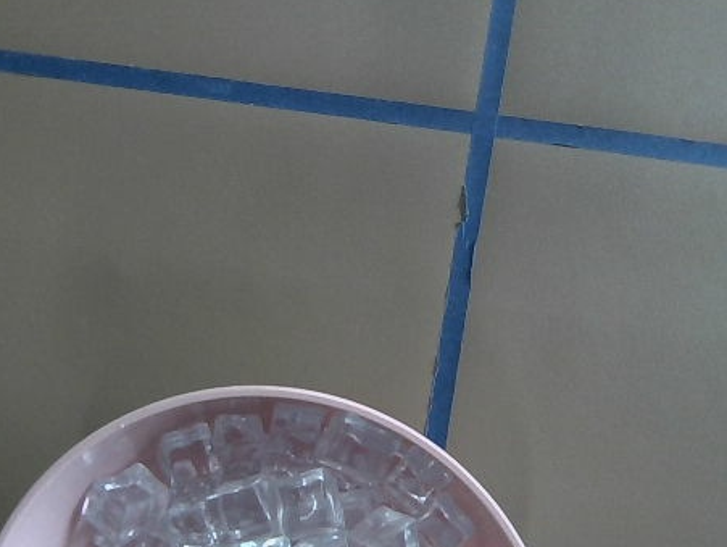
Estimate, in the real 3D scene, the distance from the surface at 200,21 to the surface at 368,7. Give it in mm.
77 millimetres or so.
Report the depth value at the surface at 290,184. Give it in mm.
Somewhere near 344 millimetres.
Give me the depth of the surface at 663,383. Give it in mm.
That's 337 millimetres.
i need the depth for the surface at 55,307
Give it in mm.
Approximately 346 millimetres.
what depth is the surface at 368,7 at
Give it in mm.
344 millimetres, roughly.
